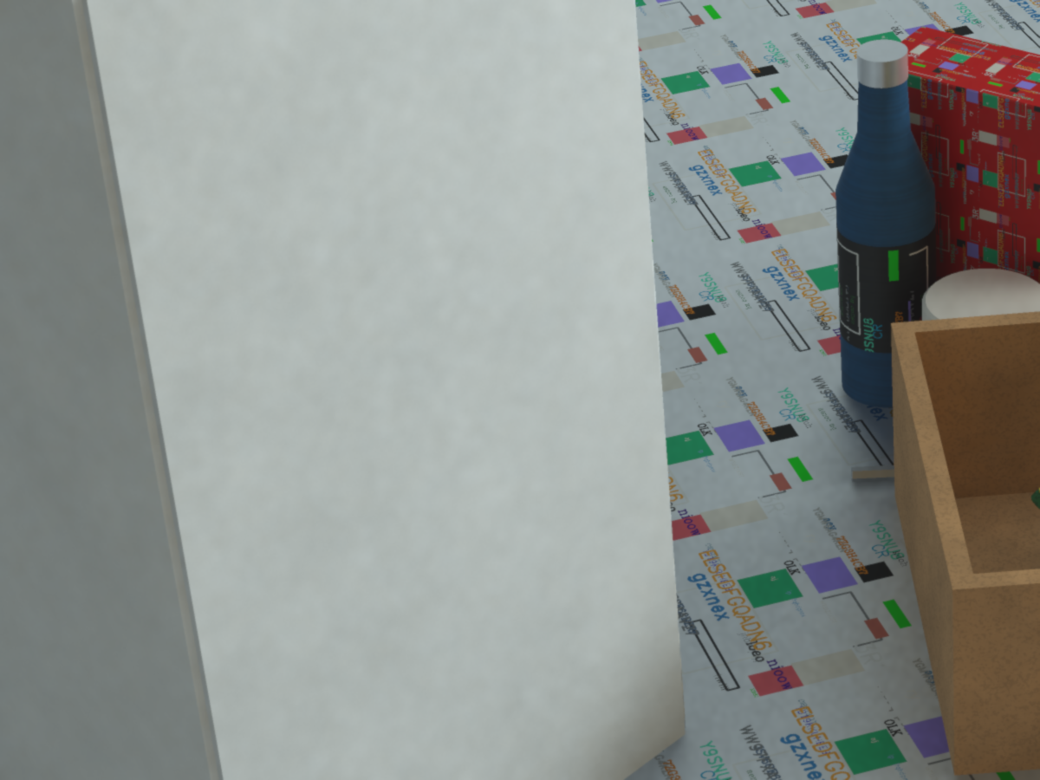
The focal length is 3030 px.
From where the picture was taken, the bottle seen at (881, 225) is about 1.81 m away.
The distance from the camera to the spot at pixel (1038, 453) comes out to 1.77 m.
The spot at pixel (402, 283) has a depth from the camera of 1.35 m.
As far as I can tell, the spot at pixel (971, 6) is 2.35 m from the camera.
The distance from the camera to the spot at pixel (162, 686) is 1.36 m.
